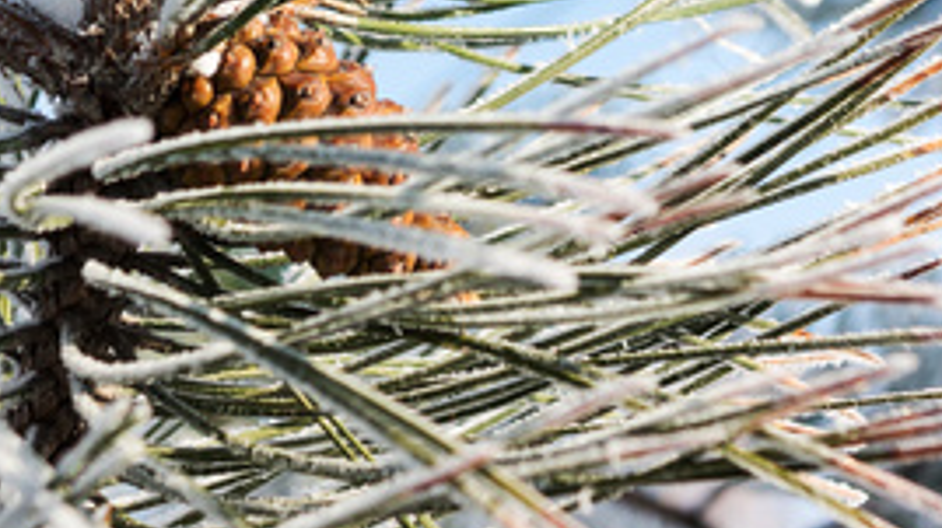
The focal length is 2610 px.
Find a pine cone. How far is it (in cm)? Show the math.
Location: (295, 96)
Edge pixels: (222, 50), (425, 267)
Size in pixels = √((425 − 222)² + (267 − 50)²) = 297 px
True size ≈ 5.0 cm
Depth = focal length × true size ÷ size in pixels = 2610 × 5.0 ÷ 297 = 43.9 cm
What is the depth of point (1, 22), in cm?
43.3
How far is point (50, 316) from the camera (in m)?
0.425
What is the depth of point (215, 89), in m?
0.433
